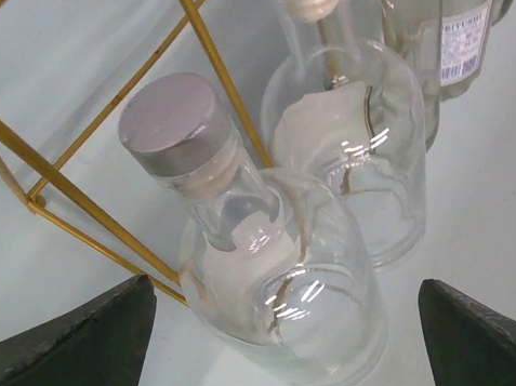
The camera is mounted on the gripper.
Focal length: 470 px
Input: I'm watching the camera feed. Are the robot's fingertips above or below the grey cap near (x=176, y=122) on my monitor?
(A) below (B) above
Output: (A) below
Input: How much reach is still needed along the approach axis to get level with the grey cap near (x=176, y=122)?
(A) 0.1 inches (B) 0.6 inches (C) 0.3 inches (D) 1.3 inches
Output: (D) 1.3 inches
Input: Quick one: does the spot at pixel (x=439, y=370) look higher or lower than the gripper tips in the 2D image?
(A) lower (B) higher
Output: (A) lower
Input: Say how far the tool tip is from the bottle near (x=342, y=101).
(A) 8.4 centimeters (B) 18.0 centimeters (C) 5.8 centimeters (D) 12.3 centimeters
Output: (D) 12.3 centimeters
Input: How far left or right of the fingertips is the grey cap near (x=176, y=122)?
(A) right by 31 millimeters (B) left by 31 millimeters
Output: (B) left by 31 millimeters
